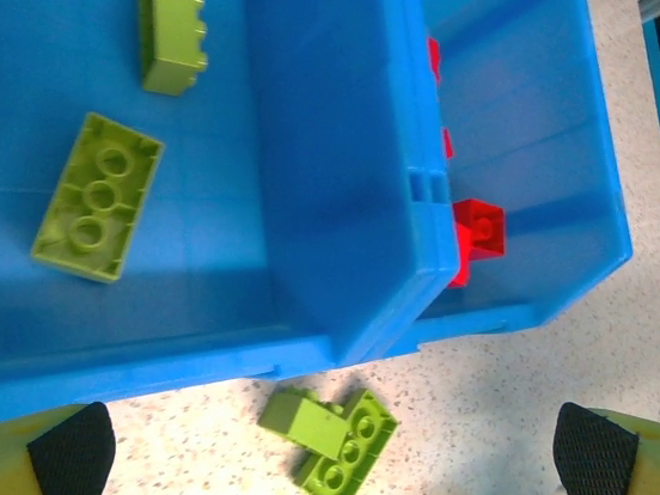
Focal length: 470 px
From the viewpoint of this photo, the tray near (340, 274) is 20.5 cm away.
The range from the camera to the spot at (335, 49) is 20.4 cm.
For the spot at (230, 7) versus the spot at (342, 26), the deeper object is the spot at (230, 7).
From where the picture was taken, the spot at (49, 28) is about 21.1 cm away.
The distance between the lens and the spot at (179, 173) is 23.3 cm.
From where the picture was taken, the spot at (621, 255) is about 25.1 cm away.
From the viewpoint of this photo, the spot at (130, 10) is 23.3 cm away.
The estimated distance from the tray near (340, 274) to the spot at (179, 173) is 9.7 cm.
